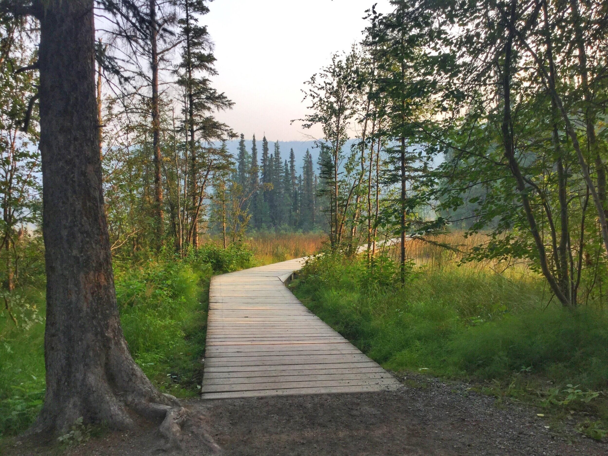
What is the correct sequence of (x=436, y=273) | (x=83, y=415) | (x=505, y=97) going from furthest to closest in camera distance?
(x=436, y=273) > (x=505, y=97) > (x=83, y=415)

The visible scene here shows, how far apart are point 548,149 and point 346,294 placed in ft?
14.1

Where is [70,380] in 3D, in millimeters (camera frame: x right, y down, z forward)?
(-1546, 1008, 2582)

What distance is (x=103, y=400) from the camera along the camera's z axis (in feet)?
8.59

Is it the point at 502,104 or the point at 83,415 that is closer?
the point at 83,415

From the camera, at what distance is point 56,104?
2.58 m

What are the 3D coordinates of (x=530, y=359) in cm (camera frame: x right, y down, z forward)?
(230, 133, 396)

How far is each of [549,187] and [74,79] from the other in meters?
4.89

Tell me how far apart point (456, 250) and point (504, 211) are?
1.64 meters

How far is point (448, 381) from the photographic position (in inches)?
154

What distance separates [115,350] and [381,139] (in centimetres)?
695

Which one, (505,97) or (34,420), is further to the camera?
(505,97)

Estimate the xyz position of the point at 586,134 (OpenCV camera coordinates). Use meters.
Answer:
(3.09, -1.02, 4.27)

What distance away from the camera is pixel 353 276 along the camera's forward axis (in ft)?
27.9

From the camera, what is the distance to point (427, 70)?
4.05 meters

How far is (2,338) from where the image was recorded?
171 inches

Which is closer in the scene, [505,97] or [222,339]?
[505,97]

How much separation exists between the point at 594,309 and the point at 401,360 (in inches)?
84.6

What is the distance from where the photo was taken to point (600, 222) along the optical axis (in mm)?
3930

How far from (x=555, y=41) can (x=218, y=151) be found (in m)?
10.2

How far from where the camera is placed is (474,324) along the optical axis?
5.34 meters

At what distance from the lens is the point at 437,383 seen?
3.87 metres

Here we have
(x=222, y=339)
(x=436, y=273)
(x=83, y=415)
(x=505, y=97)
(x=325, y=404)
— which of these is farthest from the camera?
(x=436, y=273)
